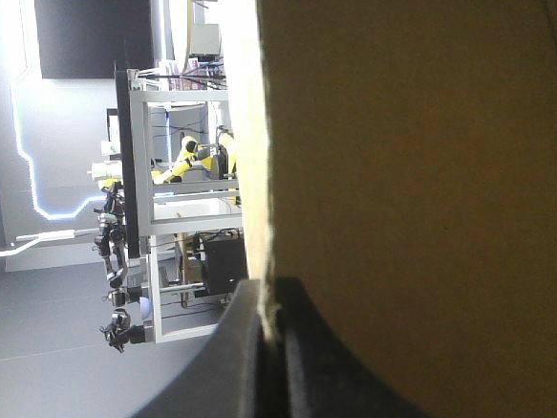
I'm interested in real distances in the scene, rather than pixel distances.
dist pixel 53,58 to pixel 42,97 = 1.3 feet
pixel 147,314 to pixel 53,217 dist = 8.9 feet
front-most of pixel 147,314, pixel 84,143 = pixel 147,314
farther from viewpoint pixel 53,217 vs pixel 234,330 = pixel 53,217
